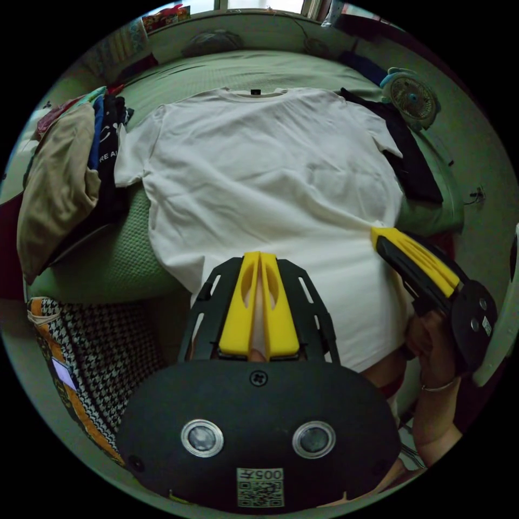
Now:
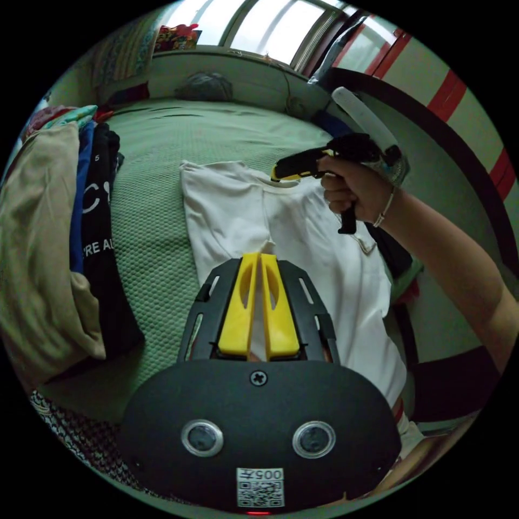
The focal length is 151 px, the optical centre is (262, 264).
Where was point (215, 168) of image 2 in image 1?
[201, 97]
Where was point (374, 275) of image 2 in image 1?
[372, 179]
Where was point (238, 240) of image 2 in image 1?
[205, 136]
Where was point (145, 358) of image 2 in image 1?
[125, 224]
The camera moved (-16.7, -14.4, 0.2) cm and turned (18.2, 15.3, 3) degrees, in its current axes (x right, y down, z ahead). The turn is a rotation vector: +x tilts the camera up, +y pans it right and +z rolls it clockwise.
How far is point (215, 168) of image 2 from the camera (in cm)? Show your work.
In image 1: (201, 97)
Lens distortion: too large to triangulate
Depth by eye: about 33.6 cm
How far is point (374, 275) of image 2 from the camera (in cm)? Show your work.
In image 1: (372, 179)
Lens distortion: too large to triangulate
Depth by eye: about 38.0 cm
